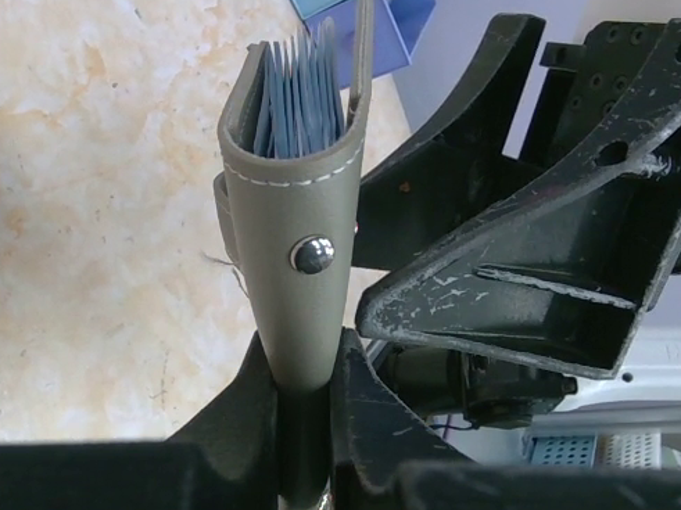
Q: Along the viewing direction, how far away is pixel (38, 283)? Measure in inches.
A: about 11.1 in
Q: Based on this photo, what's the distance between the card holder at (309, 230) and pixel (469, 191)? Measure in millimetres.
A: about 137 mm
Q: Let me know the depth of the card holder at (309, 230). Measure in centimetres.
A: about 9.0 cm
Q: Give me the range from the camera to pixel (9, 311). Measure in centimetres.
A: about 26.7 cm
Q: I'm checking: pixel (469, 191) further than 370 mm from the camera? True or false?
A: false
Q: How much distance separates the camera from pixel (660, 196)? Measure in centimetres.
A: about 17.2 cm
